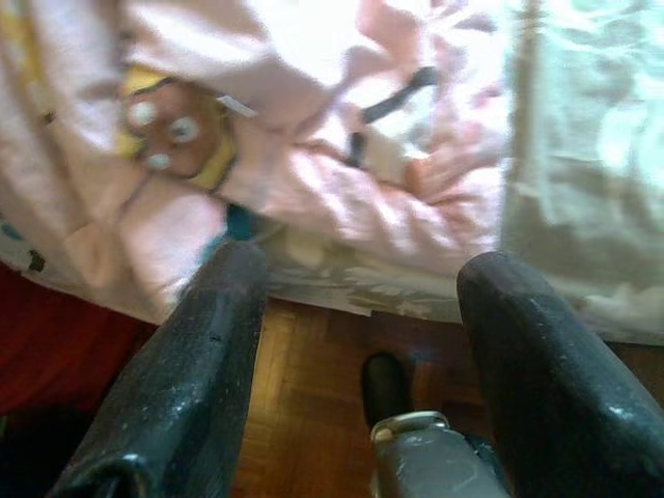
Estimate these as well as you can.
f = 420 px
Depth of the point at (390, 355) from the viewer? 27.3 inches
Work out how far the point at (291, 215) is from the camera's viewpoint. 9.4 inches
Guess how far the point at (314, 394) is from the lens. 27.5 inches
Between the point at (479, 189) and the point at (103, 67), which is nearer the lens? the point at (103, 67)
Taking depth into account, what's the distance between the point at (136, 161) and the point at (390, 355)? 22.8 inches
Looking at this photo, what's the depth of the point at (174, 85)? 6.9 inches
